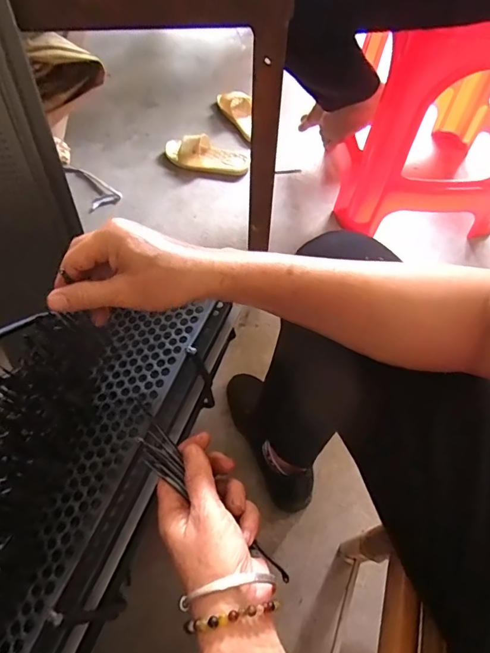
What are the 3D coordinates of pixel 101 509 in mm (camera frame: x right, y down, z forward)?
(-110, 140, 330)

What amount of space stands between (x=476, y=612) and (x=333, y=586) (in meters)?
0.362

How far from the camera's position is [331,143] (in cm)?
105.0

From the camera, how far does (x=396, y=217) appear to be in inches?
40.22

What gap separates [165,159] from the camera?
1.195 metres

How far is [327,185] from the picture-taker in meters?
1.166

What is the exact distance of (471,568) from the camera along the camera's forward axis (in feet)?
1.256

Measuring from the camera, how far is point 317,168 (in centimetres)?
120.2

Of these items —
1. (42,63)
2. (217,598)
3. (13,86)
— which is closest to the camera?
(217,598)

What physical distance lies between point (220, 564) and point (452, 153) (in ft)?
4.527

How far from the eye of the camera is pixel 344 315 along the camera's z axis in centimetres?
33.0

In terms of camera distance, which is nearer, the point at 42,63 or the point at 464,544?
the point at 464,544

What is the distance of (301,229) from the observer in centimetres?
108.4

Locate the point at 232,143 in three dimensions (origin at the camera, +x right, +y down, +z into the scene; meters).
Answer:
(-0.036, -0.517, 1.216)

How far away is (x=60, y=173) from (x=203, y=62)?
43.56 inches

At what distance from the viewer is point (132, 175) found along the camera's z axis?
1138mm

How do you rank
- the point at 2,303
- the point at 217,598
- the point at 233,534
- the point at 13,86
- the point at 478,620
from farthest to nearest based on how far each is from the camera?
the point at 2,303, the point at 13,86, the point at 478,620, the point at 233,534, the point at 217,598

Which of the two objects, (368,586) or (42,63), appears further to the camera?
(42,63)

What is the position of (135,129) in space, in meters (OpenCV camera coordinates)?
(-0.320, -0.579, 1.268)

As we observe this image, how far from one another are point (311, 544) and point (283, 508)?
0.072m

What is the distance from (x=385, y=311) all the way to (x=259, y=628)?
22.7 centimetres

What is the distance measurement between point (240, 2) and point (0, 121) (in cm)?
28.6

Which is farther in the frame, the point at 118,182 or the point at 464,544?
the point at 118,182
